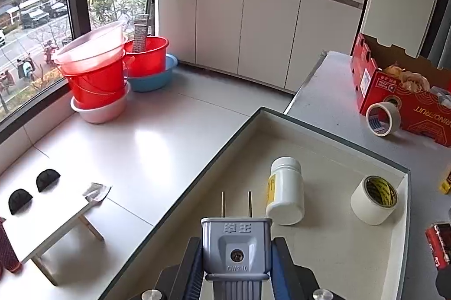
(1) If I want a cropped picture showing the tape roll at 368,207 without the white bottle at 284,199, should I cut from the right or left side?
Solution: Left.
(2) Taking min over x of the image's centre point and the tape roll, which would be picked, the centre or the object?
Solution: The centre.
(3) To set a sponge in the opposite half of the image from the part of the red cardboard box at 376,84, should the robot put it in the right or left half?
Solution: Left.
